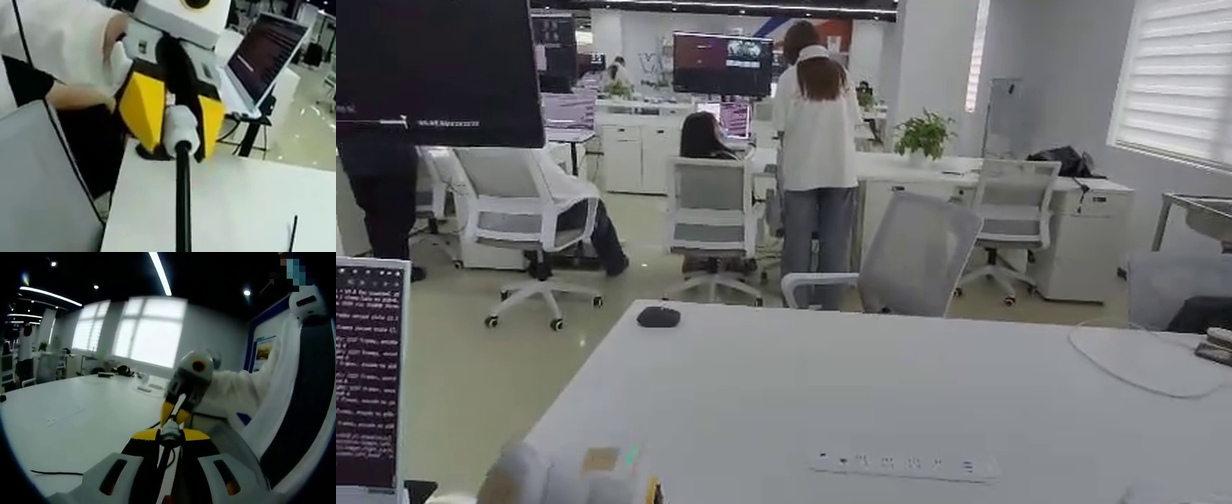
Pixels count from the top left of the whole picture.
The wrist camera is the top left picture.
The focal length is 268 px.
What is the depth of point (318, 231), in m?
0.537
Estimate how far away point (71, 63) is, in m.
0.285
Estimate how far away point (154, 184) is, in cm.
55.7
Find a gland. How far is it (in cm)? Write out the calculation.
Location: (179, 129)
Opposite edges: (163, 132), (196, 127)
Size in pixels = √((196 - 163)² + (132 - 127)²) = 33 px
Physical size ≈ 1.8 cm
Depth = focal length · physical size / size in pixels = 268 · 1.8 / 33 = 14.6 cm
